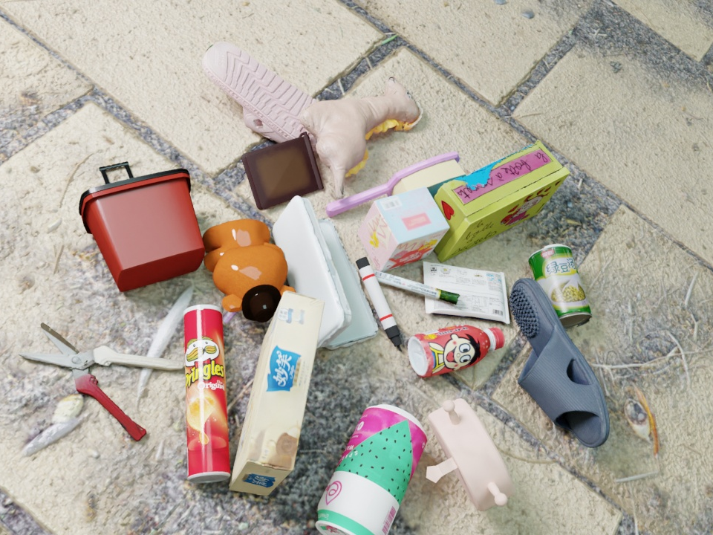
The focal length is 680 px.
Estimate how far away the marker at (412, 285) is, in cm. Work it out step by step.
Edge pixels: (374, 274), (458, 299)
Actual span across the view ≈ 12.9 cm
Apparent span = √((458 - 374)² + (299 - 274)²) = 88 px
Depth = focal length · actual span / apparent span = 680 · 12.9 / 88 = 99.7 cm
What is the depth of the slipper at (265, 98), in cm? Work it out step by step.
Edge pixels: (201, 61), (306, 131)
Actual span across the view ≈ 19.9 cm
Apparent span = √((306 - 201)² + (131 - 61)²) = 126 px
Depth = focal length · actual span / apparent span = 680 · 19.9 / 126 = 107.4 cm
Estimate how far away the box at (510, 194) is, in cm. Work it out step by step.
Edge pixels: (440, 241), (567, 176)
Actual span across the view ≈ 22.4 cm
Apparent span = √((567 - 440)² + (241 - 176)²) = 143 px
Depth = focal length · actual span / apparent span = 680 · 22.4 / 143 = 106.5 cm
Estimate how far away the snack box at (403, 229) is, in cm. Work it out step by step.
Edge pixels: (361, 243), (443, 216)
Actual span across the view ≈ 13.0 cm
Apparent span = √((443 - 361)² + (243 - 216)²) = 86 px
Depth = focal length · actual span / apparent span = 680 · 13.0 / 86 = 102.8 cm
